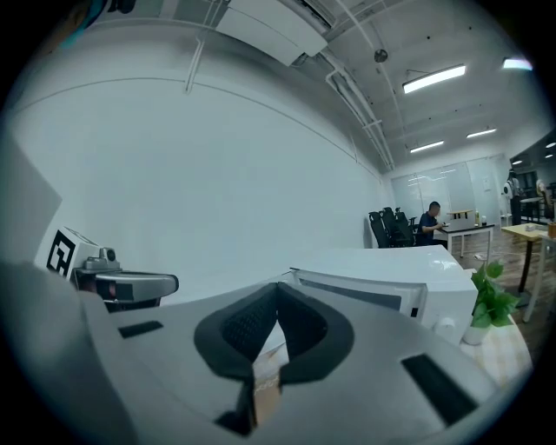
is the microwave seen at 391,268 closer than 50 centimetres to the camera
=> Yes
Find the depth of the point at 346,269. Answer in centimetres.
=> 30.2 centimetres
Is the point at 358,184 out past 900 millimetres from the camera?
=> Yes
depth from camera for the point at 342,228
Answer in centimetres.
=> 135.6 centimetres
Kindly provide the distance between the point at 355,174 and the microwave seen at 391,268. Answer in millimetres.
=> 2142 millimetres
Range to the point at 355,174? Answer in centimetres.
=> 190.6 centimetres
